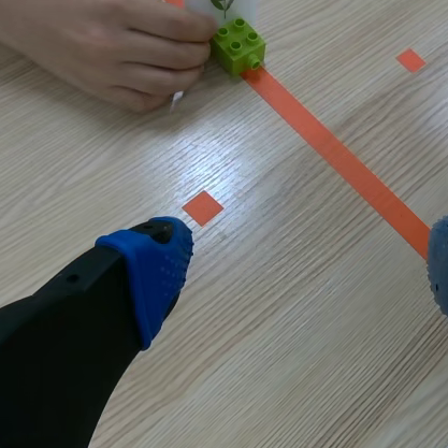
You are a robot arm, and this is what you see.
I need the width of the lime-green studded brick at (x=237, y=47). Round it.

The width of the lime-green studded brick at (x=237, y=47) is 4 centimetres.

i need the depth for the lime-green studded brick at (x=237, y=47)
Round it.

In camera coordinates, the lime-green studded brick at (x=237, y=47) has a depth of 31 centimetres.

